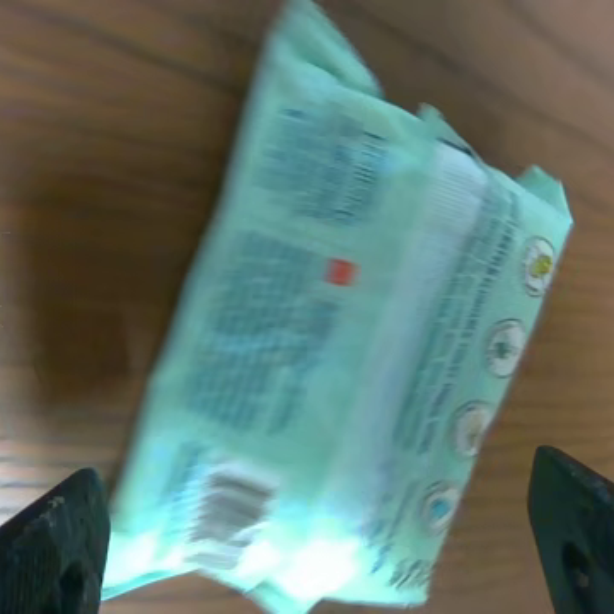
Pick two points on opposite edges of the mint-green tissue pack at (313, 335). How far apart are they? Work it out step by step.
True span ≈ 7.5 cm
Edge pixels: (183, 291), (502, 401)
Apparent span = sqrt((502 - 183)^2 + (401 - 291)^2) = 337 px
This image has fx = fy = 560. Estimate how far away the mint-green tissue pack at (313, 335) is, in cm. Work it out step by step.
Distance = focal length * true span / apparent span = 560 * 7.5 / 337 = 12.5 cm
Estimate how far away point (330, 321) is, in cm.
11.4
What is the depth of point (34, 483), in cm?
11.8
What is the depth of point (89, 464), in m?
0.122
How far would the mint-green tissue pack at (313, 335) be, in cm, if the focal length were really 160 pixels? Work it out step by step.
Distance = focal length * true span / apparent span = 160 * 7.5 / 337 = 3.6 cm
